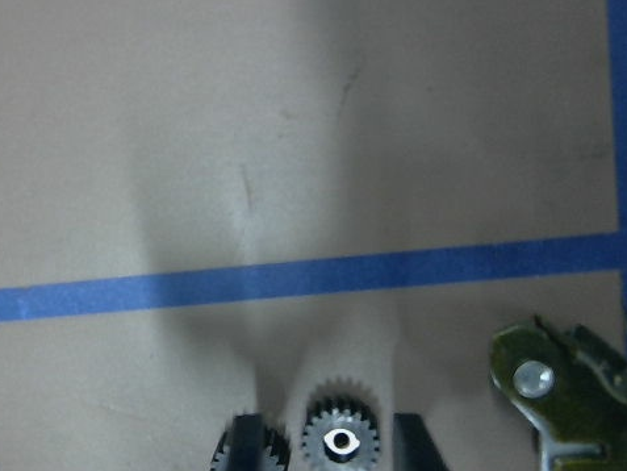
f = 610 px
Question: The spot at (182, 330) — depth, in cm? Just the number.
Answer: 17.3

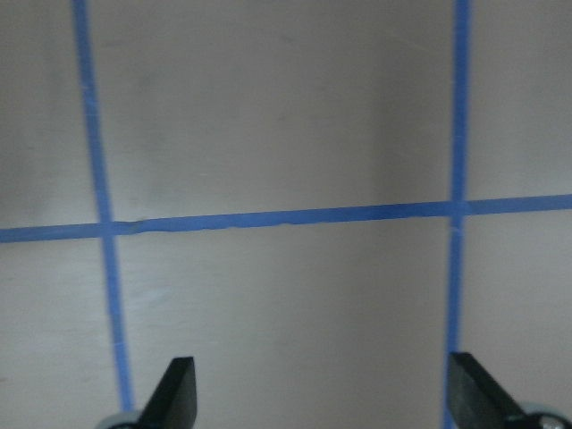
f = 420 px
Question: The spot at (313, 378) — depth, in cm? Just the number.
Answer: 30.5

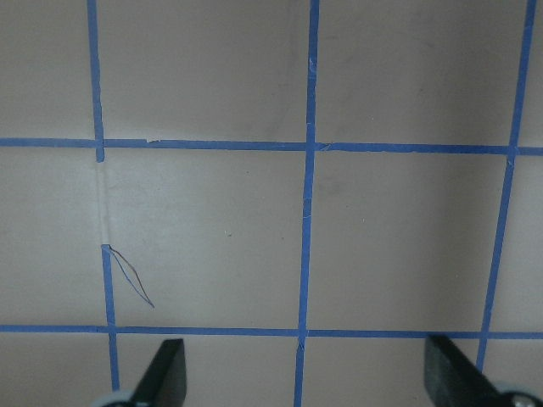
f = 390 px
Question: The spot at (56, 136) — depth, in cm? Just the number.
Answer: 46.2

